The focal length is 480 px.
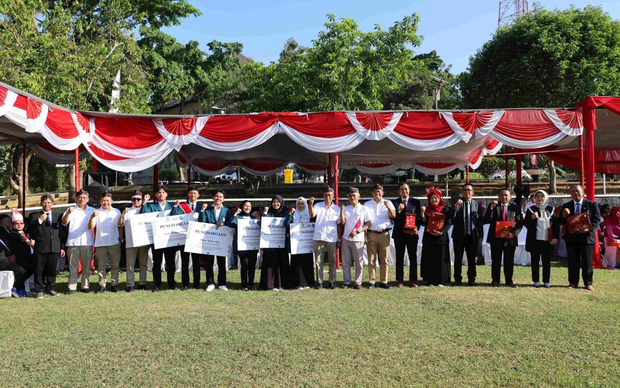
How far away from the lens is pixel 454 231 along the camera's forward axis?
7176 millimetres

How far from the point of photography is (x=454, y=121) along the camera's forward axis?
9336 millimetres

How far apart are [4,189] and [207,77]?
11.8 meters

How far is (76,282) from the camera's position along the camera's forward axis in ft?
22.7

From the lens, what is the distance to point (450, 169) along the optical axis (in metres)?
14.2

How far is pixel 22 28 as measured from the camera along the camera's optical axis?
40.6 feet

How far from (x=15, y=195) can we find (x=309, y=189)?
42.9ft

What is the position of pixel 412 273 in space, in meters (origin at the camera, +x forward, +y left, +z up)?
(7.07, -1.51, -1.17)

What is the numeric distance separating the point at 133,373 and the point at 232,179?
33113 millimetres

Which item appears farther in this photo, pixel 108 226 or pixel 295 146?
pixel 295 146

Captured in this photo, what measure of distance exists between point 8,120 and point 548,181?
90.9 ft

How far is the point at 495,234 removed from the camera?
706 cm

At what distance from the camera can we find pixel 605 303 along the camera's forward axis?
19.3 feet

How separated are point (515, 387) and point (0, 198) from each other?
18.1 m

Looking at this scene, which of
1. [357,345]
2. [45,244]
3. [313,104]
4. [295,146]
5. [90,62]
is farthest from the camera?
[313,104]

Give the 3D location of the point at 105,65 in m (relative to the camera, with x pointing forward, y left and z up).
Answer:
(15.42, 6.56, 4.13)

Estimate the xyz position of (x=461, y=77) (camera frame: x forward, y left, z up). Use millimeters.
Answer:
(21062, -6639, 5089)

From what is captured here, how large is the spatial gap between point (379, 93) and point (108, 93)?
1062 centimetres

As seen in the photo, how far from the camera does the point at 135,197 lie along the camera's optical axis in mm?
7000

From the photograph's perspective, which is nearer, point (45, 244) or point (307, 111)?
point (45, 244)

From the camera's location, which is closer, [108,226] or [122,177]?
[108,226]

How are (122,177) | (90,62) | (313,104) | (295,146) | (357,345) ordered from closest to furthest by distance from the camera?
(357,345), (295,146), (90,62), (313,104), (122,177)

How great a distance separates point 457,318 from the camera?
5266mm
